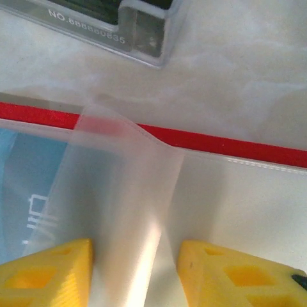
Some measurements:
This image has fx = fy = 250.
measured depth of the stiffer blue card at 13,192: 0.092 m
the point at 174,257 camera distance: 0.091 m
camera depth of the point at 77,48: 0.090 m
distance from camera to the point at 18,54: 0.090 m
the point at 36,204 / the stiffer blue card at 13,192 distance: 0.011 m
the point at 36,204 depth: 0.090 m
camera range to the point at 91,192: 0.086 m
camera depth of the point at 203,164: 0.089 m
